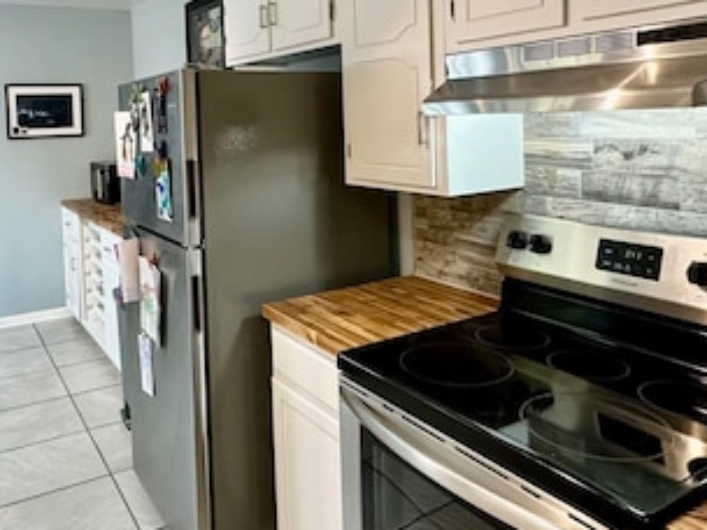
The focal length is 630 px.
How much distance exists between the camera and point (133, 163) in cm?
223

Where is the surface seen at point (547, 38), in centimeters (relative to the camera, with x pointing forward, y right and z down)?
(140, 43, -52)

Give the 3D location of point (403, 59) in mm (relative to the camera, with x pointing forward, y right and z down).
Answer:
(1767, 140, -602)

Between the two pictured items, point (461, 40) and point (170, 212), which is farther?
point (170, 212)

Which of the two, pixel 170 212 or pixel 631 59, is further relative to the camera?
pixel 170 212

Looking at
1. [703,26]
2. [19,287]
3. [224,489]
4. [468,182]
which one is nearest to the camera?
[703,26]

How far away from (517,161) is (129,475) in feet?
6.87

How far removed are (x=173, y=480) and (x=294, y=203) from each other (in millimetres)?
1054

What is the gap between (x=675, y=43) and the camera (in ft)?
3.97

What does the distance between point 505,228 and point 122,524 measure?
1801 mm

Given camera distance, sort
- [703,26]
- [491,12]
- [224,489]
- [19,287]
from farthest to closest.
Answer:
[19,287] > [224,489] > [491,12] > [703,26]

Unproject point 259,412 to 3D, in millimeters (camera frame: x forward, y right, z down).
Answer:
(2167, -326, 465)

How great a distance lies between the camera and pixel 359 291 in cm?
221

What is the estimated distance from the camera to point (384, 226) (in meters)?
2.37

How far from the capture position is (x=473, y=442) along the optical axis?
1.33 metres

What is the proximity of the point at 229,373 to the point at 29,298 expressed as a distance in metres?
3.44

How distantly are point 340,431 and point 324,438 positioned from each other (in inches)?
5.9

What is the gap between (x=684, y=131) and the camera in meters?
1.53

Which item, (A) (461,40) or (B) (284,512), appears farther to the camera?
(B) (284,512)

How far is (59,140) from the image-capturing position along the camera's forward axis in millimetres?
4664

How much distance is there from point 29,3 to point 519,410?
15.1 feet

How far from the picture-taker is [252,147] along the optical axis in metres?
1.95

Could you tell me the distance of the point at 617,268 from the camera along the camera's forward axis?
5.44ft
